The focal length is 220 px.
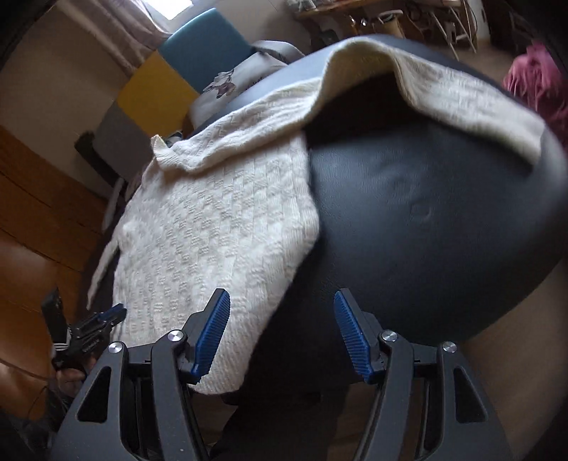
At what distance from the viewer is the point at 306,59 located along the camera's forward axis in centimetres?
34.3

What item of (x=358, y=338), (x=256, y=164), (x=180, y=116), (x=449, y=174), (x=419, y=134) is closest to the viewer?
(x=358, y=338)

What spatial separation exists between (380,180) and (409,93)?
97 millimetres

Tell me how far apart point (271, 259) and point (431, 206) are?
11.0cm

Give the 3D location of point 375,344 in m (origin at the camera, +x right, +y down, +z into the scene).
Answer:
(0.035, 0.040, 0.067)

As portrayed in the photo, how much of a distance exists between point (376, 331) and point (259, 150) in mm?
207

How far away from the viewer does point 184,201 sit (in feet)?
0.899

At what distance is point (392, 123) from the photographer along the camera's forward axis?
0.143 metres

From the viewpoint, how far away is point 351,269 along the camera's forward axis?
128 mm

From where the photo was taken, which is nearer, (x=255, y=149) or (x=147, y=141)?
(x=255, y=149)

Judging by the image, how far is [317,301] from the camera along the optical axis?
0.145 m

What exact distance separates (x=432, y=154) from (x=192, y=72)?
1.177 metres

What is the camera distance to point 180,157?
0.324m

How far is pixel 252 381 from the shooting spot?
143mm

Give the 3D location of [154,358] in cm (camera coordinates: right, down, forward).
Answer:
(-4.3, 4.2, 5.8)

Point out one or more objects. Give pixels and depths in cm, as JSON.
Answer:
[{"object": "bare table", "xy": [426, 213], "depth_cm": 10.8}]

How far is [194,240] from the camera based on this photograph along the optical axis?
22.0 centimetres

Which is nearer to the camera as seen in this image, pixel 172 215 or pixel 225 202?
pixel 225 202
